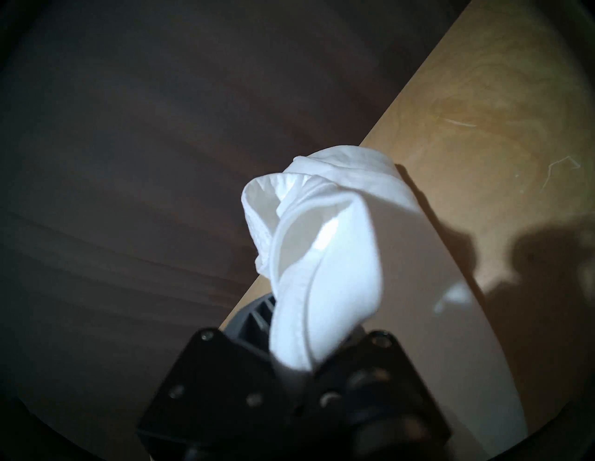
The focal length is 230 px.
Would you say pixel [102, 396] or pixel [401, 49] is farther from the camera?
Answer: pixel [102, 396]
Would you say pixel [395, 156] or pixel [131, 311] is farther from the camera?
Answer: pixel [131, 311]
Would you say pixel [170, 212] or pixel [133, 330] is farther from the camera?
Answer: pixel [133, 330]
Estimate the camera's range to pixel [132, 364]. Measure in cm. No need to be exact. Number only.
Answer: 108
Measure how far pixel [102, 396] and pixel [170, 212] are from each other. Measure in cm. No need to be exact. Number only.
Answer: 159
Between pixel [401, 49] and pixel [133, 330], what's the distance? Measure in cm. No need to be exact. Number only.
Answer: 160
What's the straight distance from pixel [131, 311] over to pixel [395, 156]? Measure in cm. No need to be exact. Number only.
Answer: 112
